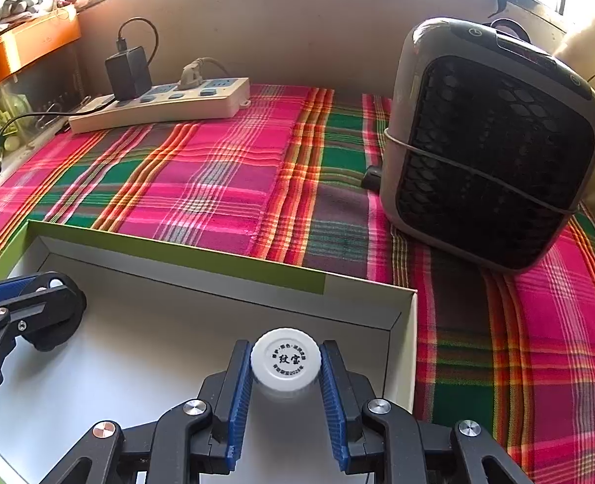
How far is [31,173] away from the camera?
26.5 cm

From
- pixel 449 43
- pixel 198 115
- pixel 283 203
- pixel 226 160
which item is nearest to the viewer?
pixel 449 43

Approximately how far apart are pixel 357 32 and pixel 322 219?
31.4 cm

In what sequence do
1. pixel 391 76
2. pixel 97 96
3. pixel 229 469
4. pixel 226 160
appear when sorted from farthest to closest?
pixel 97 96
pixel 391 76
pixel 226 160
pixel 229 469

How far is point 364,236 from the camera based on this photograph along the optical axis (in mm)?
182

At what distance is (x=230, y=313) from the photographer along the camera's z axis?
0.469 feet

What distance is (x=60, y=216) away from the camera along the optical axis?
0.201 m

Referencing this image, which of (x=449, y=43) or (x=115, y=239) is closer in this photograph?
(x=449, y=43)

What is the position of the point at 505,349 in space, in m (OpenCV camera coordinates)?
(0.117, 0.055, 0.131)

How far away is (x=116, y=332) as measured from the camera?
13.3 centimetres

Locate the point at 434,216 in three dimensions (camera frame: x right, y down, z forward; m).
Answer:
(0.075, -0.015, 0.154)

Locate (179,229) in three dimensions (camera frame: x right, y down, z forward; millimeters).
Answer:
(-76, -9, 185)

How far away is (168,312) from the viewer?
0.467 feet

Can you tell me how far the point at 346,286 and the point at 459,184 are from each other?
0.264 ft

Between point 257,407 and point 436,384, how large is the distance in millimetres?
84

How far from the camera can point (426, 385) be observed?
0.397 ft

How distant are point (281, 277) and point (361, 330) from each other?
0.155 ft

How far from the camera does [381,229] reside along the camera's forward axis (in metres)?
0.186

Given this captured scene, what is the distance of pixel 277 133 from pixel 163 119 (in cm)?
14.2

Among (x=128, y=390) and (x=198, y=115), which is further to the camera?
(x=198, y=115)

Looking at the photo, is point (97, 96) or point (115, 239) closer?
point (115, 239)

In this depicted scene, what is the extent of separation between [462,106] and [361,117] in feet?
0.680

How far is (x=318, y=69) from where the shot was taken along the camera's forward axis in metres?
0.385
